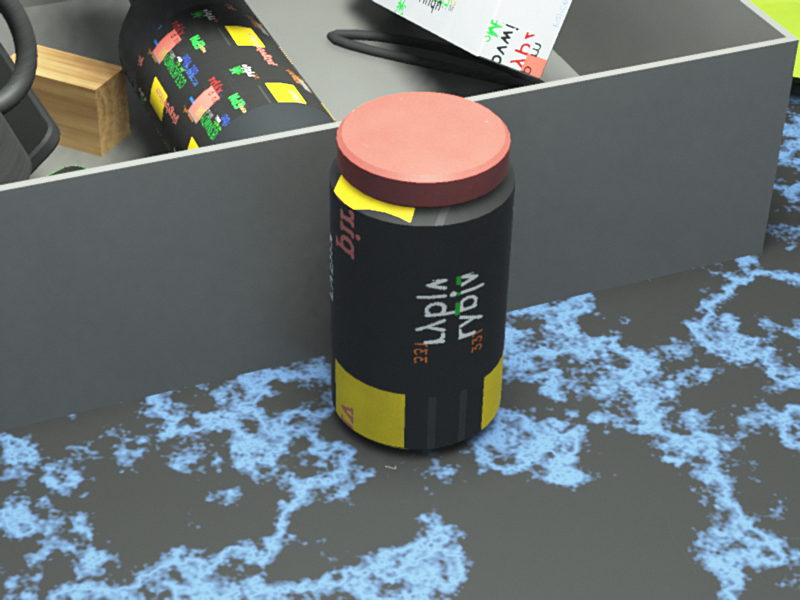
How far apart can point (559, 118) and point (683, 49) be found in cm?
15.1

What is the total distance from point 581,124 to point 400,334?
0.146 meters

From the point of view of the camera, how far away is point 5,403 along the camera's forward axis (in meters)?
0.722

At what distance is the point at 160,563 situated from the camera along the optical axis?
66.6 centimetres

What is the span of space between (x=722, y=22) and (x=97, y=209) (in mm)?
334

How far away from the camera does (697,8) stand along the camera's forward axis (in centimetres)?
85.1

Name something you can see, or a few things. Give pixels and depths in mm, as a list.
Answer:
- jar (419, 268): 661 mm

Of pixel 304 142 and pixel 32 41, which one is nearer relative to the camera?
pixel 304 142

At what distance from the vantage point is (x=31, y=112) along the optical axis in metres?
0.827

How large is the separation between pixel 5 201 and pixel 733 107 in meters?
0.340

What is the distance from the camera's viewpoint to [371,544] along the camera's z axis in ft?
2.221

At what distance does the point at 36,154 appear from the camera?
2.638 feet

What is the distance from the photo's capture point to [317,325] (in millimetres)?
765

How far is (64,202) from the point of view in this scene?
678mm

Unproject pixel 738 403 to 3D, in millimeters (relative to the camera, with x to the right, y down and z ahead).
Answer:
(152, 46, 753)

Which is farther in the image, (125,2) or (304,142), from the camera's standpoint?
(125,2)

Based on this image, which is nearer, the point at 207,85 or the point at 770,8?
the point at 207,85

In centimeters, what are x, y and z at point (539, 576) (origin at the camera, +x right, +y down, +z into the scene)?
(5.5, 10.9, 66.4)
